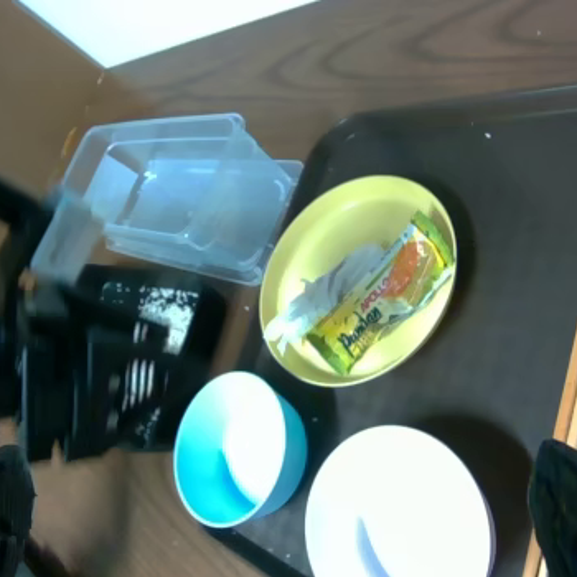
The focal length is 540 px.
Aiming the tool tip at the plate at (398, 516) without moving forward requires 8.3 cm right and 21.0 cm down.
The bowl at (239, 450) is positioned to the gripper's left.
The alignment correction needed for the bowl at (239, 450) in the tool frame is 2.9 cm left and 24.4 cm down.
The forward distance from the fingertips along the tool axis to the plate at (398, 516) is 18.9 cm.
